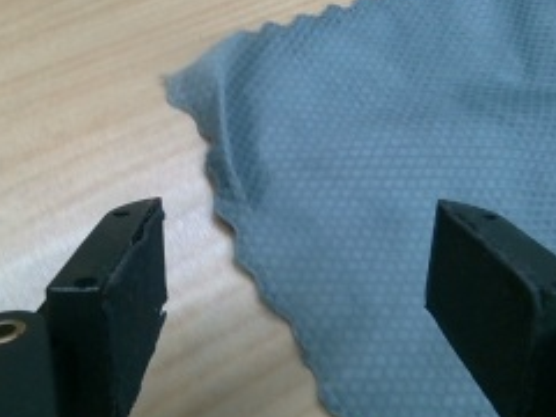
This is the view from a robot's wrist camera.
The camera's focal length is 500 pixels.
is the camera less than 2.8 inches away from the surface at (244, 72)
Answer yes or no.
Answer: No.
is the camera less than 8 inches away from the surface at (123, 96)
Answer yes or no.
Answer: Yes.
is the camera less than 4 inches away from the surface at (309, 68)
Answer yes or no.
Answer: No.
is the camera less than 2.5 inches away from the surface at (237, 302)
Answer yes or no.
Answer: No.
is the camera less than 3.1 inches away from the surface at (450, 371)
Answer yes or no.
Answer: No.
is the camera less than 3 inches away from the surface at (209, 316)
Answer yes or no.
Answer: No.
